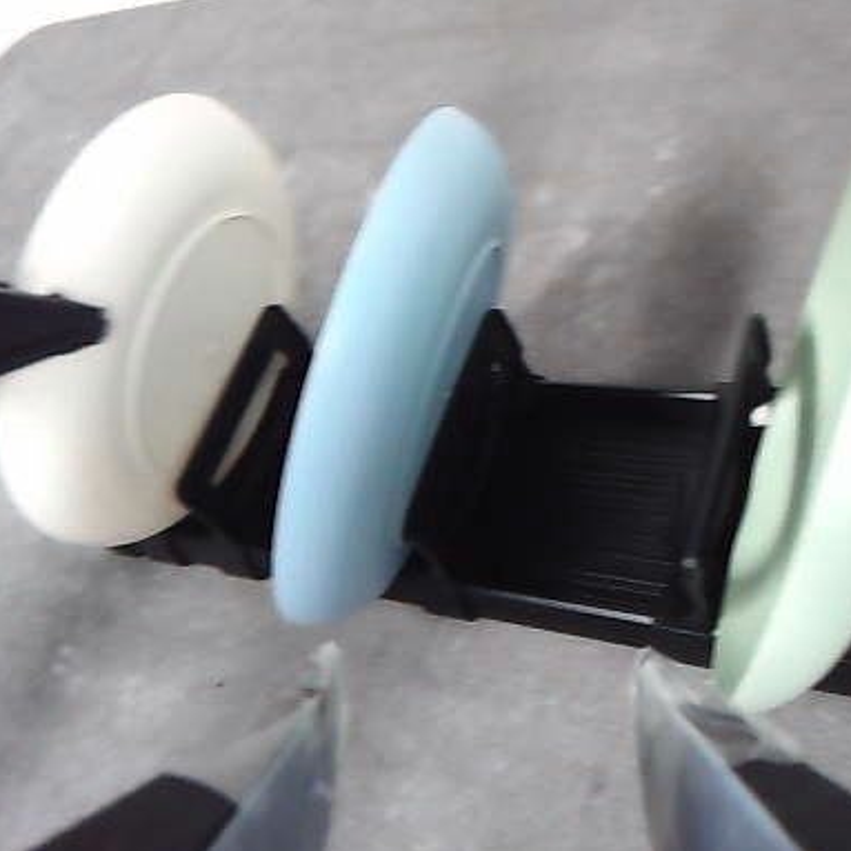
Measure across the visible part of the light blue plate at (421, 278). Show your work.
Actual span ≈ 18.0 cm
Edges: (299, 623), (476, 123)
Span in pixels = √((476 − 299)² + (623 − 123)²) = 530 px
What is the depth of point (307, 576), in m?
0.32
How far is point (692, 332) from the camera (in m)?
0.47
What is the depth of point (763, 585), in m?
0.36
